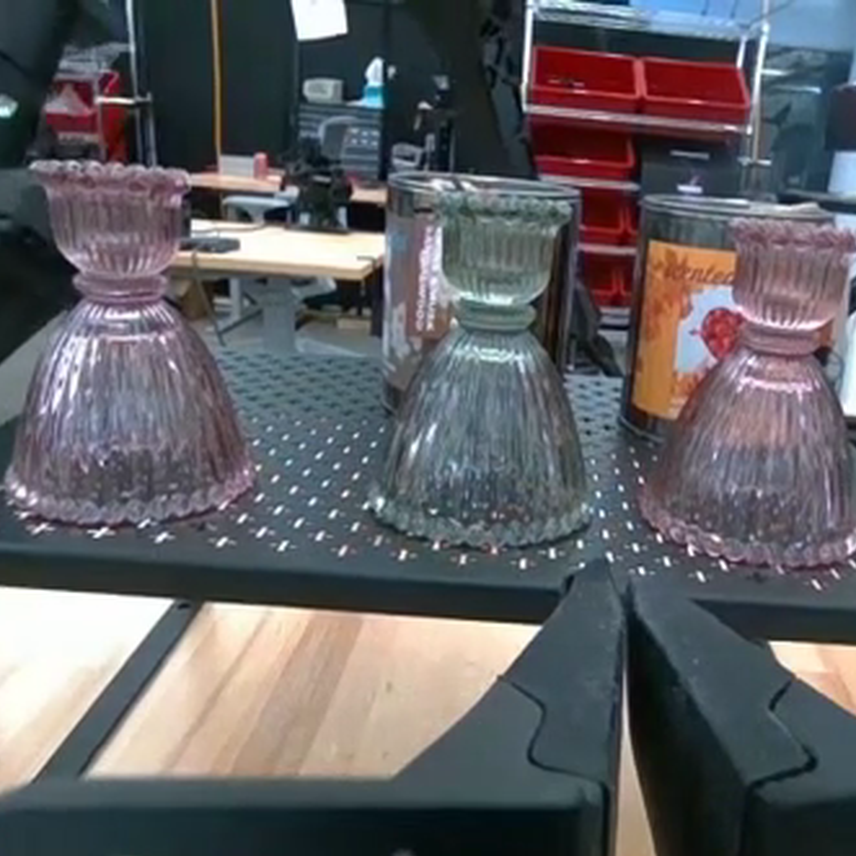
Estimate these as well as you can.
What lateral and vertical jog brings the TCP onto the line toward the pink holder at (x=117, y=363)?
0.12 m to the left, 0.01 m up.
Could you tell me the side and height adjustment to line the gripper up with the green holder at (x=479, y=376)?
0.03 m to the left, 0.00 m up.
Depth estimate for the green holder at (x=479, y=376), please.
About 0.23 m.
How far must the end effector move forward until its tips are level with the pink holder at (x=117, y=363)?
About 0.12 m.
